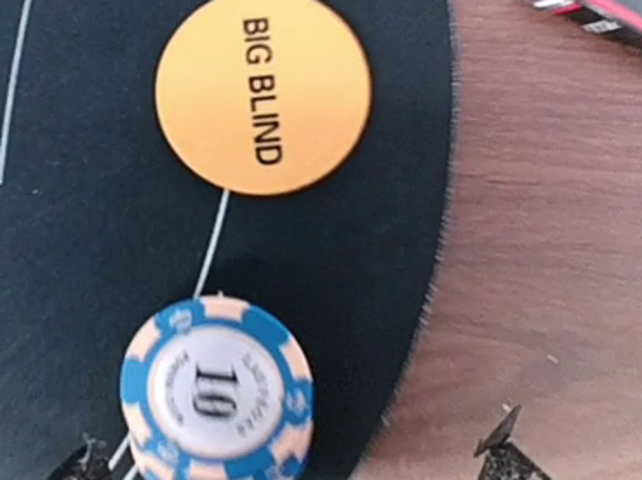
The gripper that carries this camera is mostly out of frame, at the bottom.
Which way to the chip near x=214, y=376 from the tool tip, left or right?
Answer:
left
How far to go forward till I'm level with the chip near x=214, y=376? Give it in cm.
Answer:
about 2.5 cm
